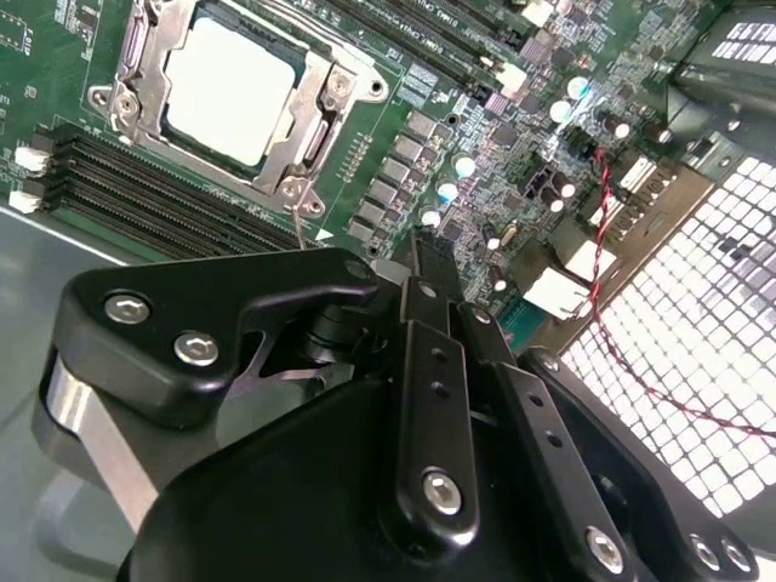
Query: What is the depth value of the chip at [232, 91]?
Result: Approximately 17.8 cm
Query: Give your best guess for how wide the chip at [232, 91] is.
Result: Approximately 4.4 cm
